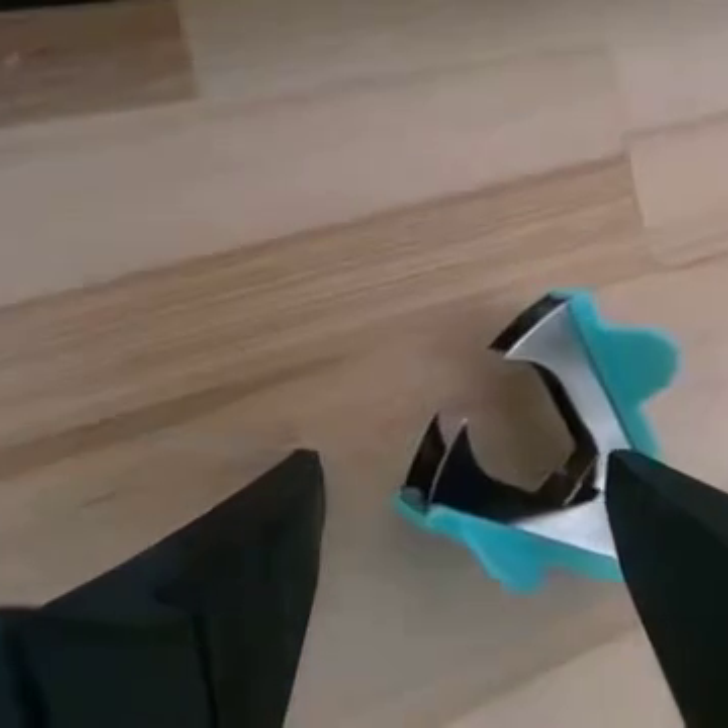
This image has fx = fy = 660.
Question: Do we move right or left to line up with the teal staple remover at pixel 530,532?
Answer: right

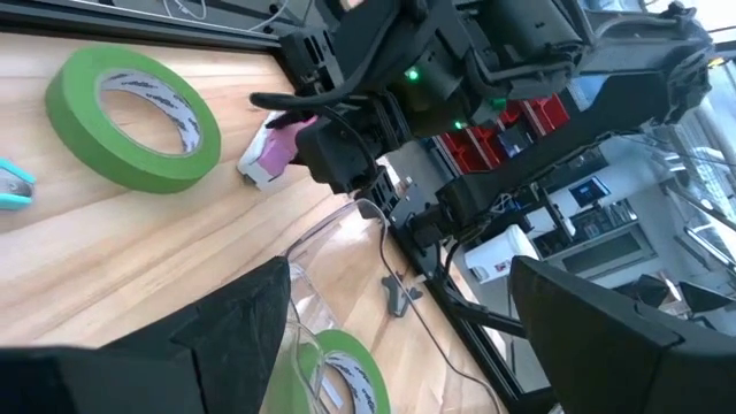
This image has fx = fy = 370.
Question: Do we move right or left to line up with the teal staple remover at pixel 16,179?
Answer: left

